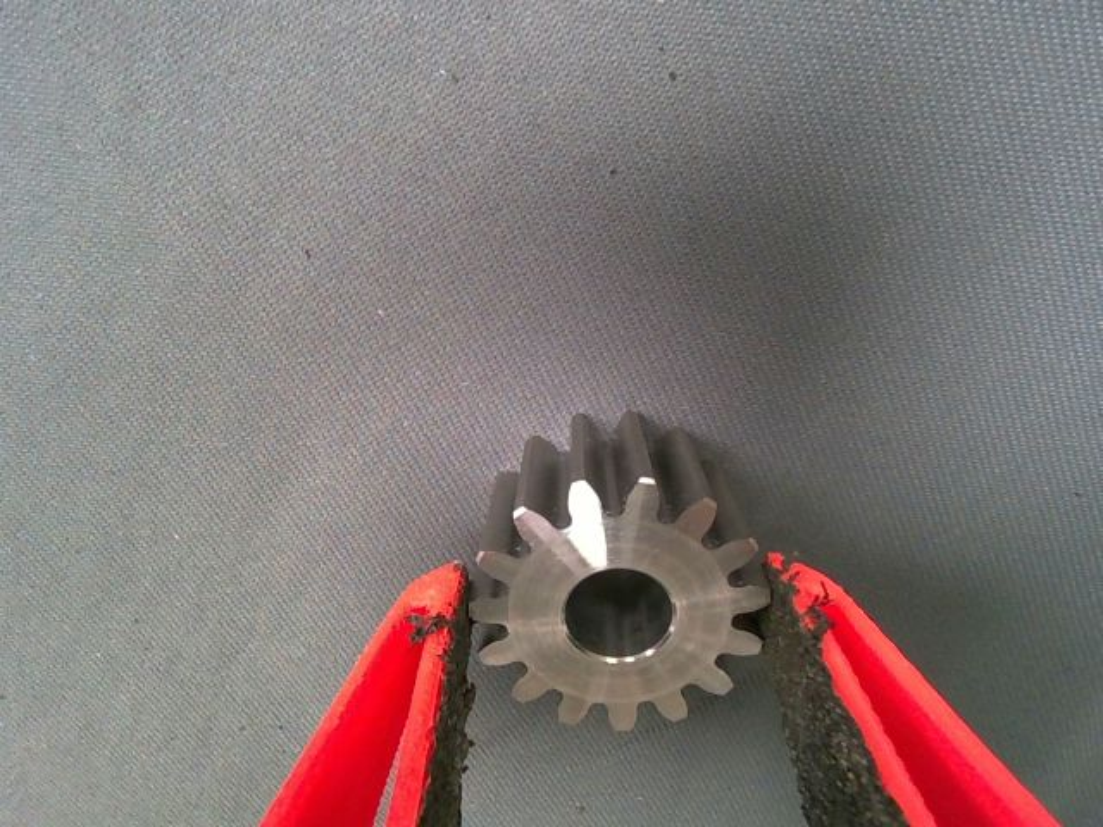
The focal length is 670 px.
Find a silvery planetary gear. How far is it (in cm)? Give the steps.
Pixel: (617, 555)
Edges: (480, 551), (767, 591)
Span in pixels = sqrt((767 - 480)^2 + (591 - 551)^2) = 290 px
Real span: about 3.7 cm
Distance from the camera = focal length * real span / span in pixels = 670 * 3.7 / 290 = 8.5 cm
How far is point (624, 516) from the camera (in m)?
0.082
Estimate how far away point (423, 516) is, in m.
0.113
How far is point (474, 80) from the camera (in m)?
0.089
